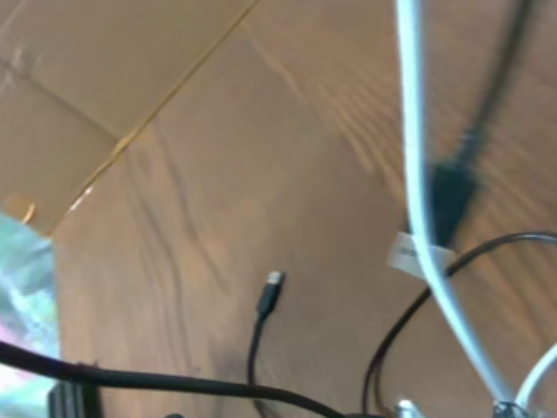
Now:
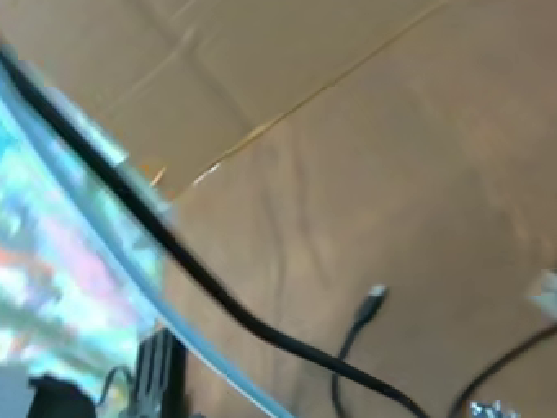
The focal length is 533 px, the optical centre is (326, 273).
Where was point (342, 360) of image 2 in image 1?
[253, 357]
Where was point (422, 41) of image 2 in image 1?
[267, 17]
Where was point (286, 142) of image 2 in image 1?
[155, 148]
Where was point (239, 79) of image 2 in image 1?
[88, 92]
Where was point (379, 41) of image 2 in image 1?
[226, 25]
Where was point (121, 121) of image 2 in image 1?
out of view
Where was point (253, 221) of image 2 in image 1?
[139, 236]
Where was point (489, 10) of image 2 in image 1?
out of view
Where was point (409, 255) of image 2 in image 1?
[296, 236]
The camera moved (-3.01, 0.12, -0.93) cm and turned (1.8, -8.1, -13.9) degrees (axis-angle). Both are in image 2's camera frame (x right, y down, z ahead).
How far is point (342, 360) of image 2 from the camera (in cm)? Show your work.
In image 1: (253, 357)
Lens distortion: small
Without the rotation = (253, 357) rotated by (-1.8, 8.1, 13.9) degrees = (308, 362)
Shift in x = 308 - 342 = -34 px
Pixels from centre = 308 - 326 = -18 px
Depth = (focal length · move right - pixels from centre · move ahead) / shift = (533 · (-3.01) - (-18) · (-0.93)) / (-34) = (-1604.33 - 16.74) / (-34) = -1621.07 / (-34) = 47.7 cm
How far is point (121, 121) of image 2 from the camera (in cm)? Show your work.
In image 1: out of view, so can't triangulate
Depth ≈ 85.4 cm
